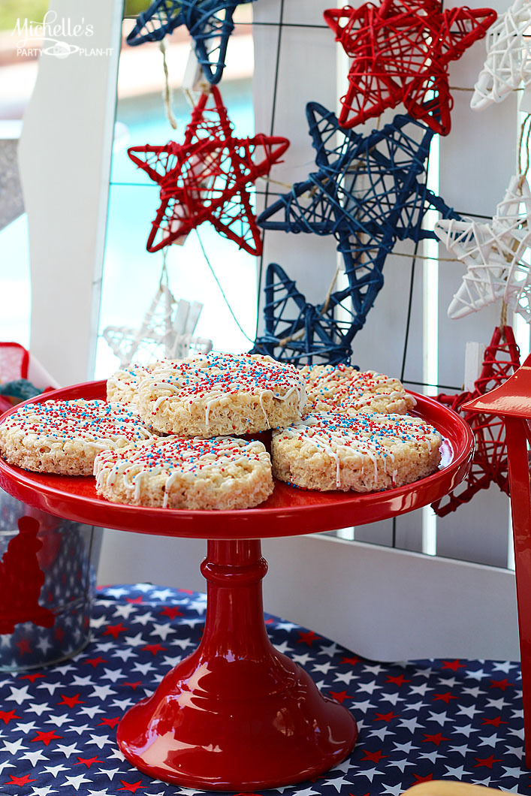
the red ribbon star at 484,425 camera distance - 860 millimeters
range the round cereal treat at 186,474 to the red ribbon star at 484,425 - 242 millimeters
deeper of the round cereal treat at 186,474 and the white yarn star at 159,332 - The white yarn star
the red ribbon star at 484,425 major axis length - 127 millimeters
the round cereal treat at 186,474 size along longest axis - 103 millimeters
